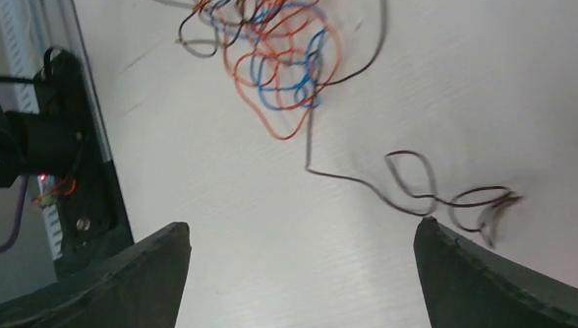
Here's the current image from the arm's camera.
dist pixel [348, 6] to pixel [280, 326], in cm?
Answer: 24.6 cm
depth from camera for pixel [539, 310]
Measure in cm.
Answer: 7.0 cm
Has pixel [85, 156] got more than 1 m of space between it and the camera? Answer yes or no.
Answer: No
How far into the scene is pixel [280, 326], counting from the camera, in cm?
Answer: 32.8 cm
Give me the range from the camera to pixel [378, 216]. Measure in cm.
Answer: 29.1 cm
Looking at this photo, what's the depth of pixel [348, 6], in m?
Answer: 0.307 m
